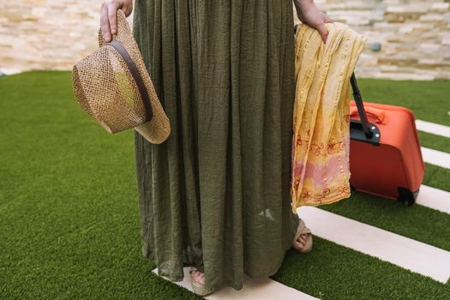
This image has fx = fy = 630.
1. The red suitcase: how long? Give it in meters. Roughly is fine.
about 0.5 metres
2. Compare the yellow patterned scarf with the red suitcase: which one is closer to the camera?
the yellow patterned scarf
3. How far away from the viewer does the straw hat located at (120, 88) sit? Give it in meters. Roughly is fine.
about 1.7 metres
